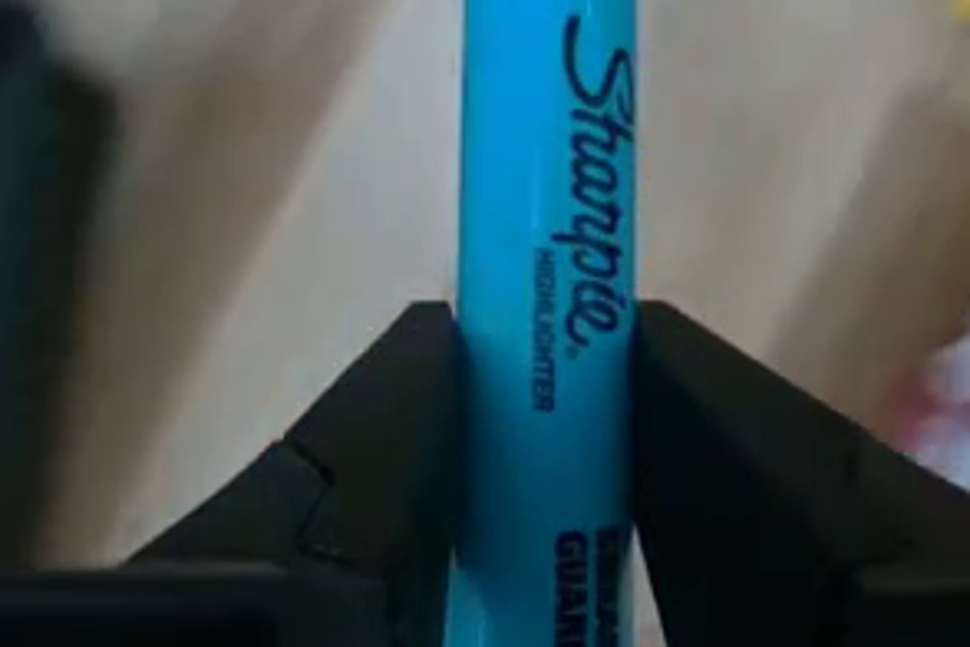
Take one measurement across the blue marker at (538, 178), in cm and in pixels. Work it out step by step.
Real size ≈ 1.5 cm
Edge pixels: (461, 177), (636, 180)
Size in the image = sqrt((636 - 461)^2 + (180 - 177)^2) = 175 px
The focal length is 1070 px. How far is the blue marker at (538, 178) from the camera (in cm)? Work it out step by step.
Depth = focal length * real size / size in the image = 1070 * 1.5 / 175 = 9.2 cm
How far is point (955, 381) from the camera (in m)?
0.188
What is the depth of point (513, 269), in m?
0.091
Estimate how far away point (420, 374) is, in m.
0.086
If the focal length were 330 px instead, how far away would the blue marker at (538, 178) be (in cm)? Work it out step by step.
Depth = focal length * real size / size in the image = 330 * 1.5 / 175 = 2.8 cm
